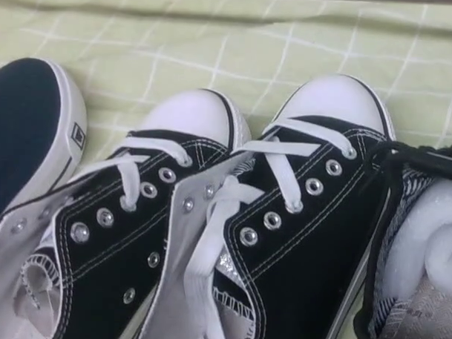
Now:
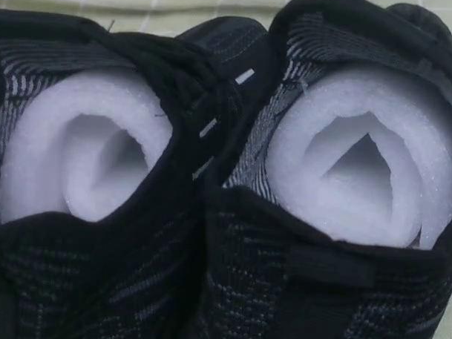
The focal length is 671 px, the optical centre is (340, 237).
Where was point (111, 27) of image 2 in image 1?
[447, 49]
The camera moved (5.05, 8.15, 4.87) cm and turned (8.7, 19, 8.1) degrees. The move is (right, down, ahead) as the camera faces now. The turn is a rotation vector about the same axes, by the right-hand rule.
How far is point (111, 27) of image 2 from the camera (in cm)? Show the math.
Same point in image 1: (447, 49)
Lens distortion: small
Without the rotation = (447, 49) rotated by (-8.7, -19, -8.1) degrees = (203, 158)
Parallax in y = 158 - 27 = 131 px
Pixels from centre = 158 - 237 = -79 px
Depth = (focal length × move down - pixels from centre × move ahead) / parallax = (671 × 8.15 - (-79) × 4.87) / 131 = (5468.65 - (-384.73)) / 131 = 5853.38 / 131 = 44.7 cm
